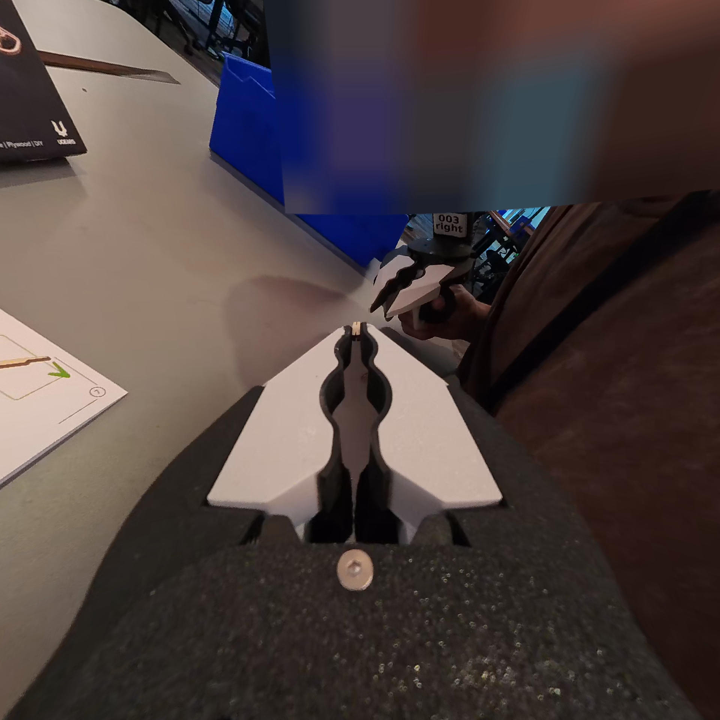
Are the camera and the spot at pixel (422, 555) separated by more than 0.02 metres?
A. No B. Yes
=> B.
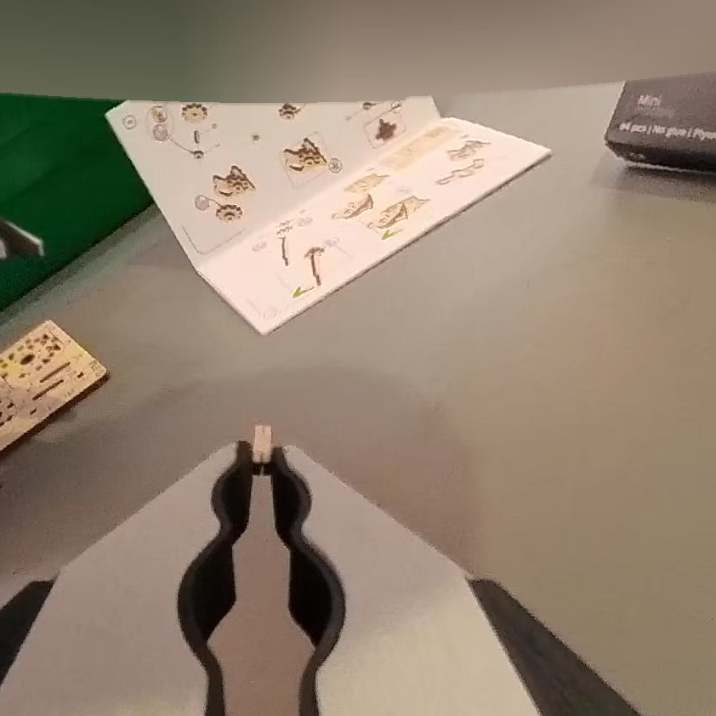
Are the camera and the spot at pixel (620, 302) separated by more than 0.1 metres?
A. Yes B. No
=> A.
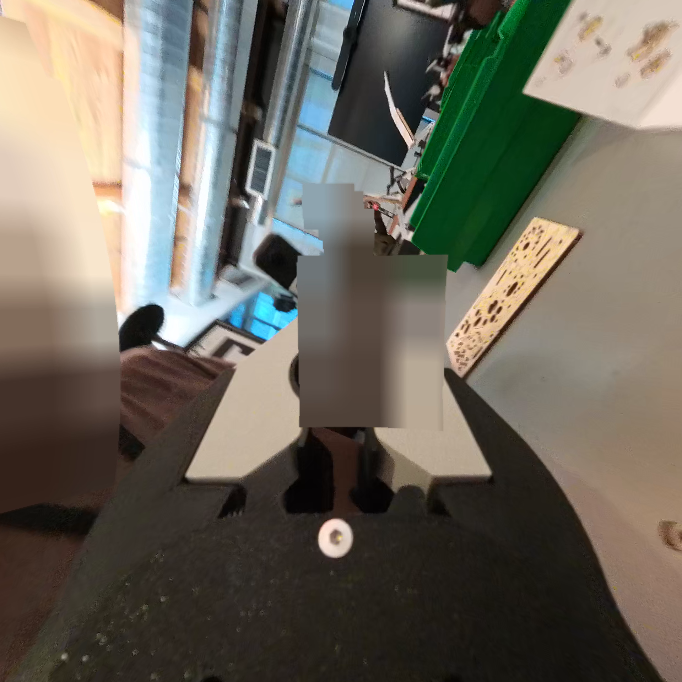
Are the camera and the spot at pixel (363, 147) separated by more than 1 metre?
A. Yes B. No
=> A.
